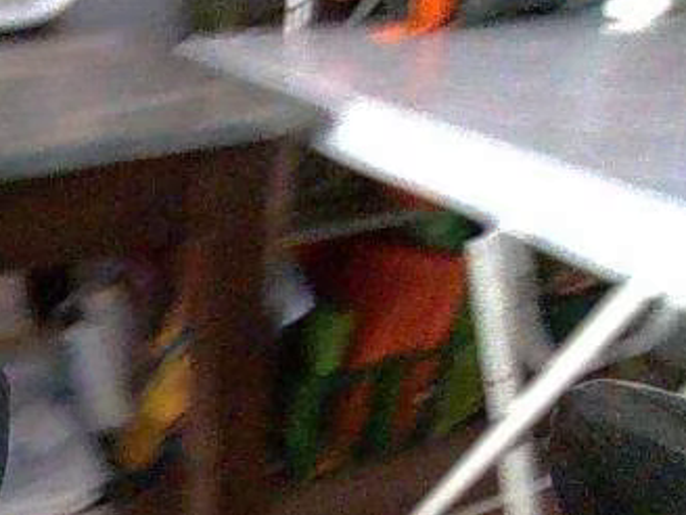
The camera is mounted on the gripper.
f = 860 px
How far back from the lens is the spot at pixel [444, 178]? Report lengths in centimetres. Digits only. 57.1
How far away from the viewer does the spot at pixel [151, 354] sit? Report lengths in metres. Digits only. 1.079
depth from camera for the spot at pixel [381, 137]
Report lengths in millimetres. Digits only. 619
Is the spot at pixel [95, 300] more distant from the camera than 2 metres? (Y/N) N
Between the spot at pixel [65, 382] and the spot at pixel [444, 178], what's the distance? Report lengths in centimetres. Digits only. 68.7
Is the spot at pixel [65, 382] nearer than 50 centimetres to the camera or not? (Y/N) N
